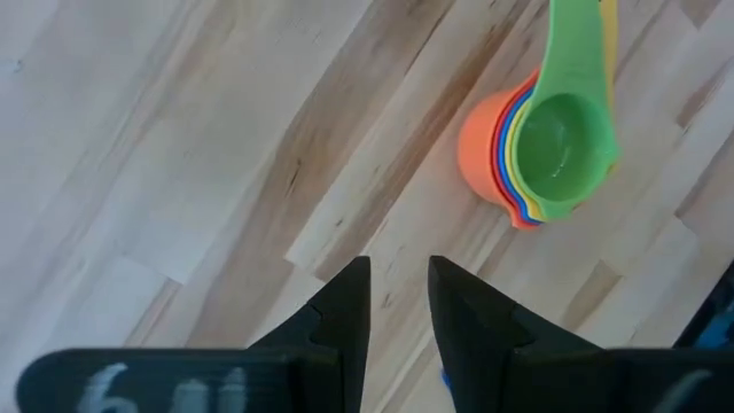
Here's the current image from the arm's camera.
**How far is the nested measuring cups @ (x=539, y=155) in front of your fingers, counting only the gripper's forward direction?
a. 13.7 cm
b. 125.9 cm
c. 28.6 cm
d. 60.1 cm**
a. 13.7 cm

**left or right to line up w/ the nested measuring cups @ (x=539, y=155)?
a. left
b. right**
b. right

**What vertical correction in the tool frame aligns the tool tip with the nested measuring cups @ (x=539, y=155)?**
0.8 cm up

